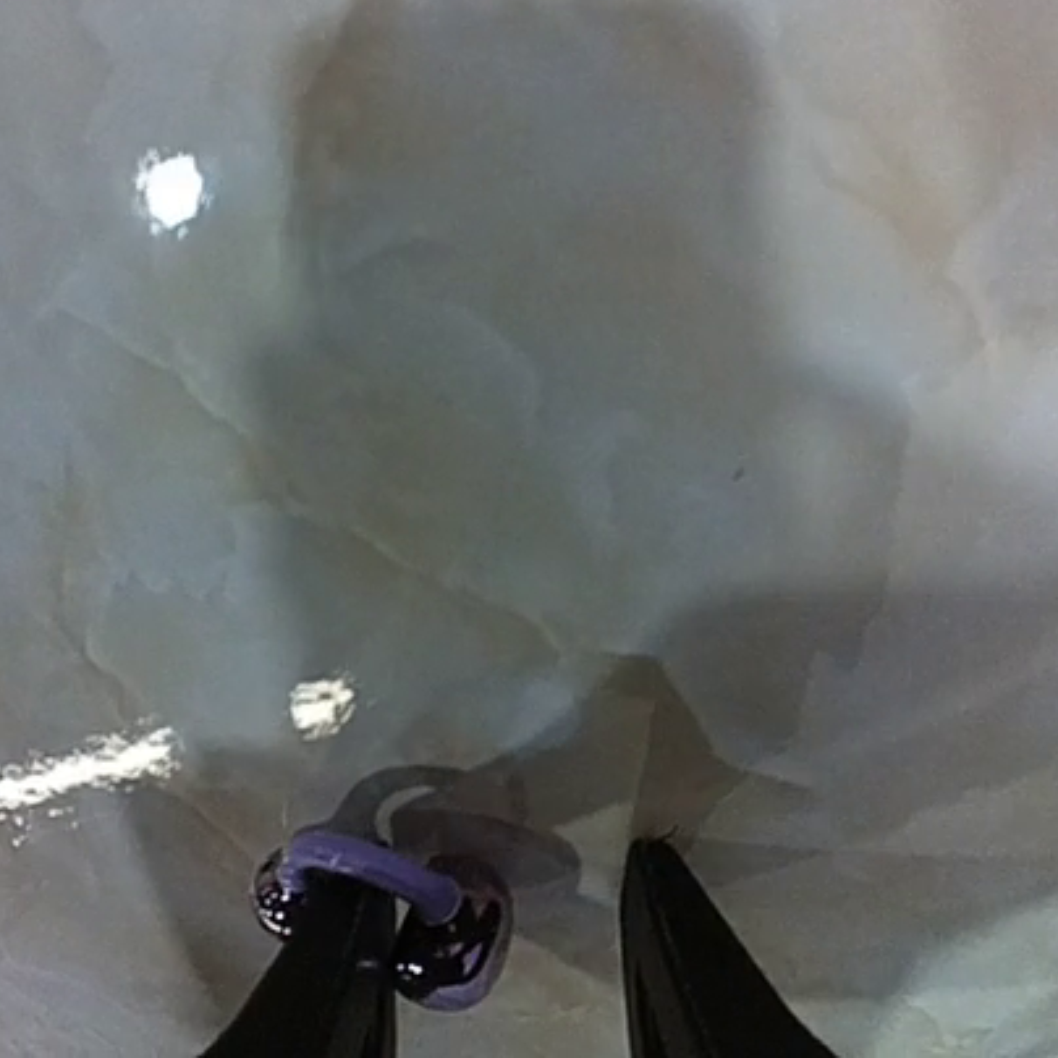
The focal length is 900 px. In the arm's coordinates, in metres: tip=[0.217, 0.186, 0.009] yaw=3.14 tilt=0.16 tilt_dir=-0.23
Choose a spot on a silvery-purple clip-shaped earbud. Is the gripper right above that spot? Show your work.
Silvery-purple clip-shaped earbud: at (459, 925)
Spot straight below the gripper: (506, 886)
Gap right in the image ≈ -0.005 m
Gap up in the image ≈ 0.001 m
Image right, in the arm's axes = (cos(yaw), sin(yaw)) = (cos(3.14), sin(3.14)) = (-1.000, 0.002)
Image up, in the arm's axes = (-sin(yaw), cos(yaw)) = (-0.002, -1.000)
Move = gap right × image right + gap up × image up = -0.005 × (-1.000, 0.002) + 0.001 × (-0.002, -1.000) = (0.005, -0.001) m
Target = tip + move = (0.217, 0.186) + (0.005, -0.001) = (0.222, 0.185) m
Distance to move = √(0.005² + (-0.001)²) = 0.005 m
Lined up (within 0.02 m)? 0.005 < 0.02, so yes
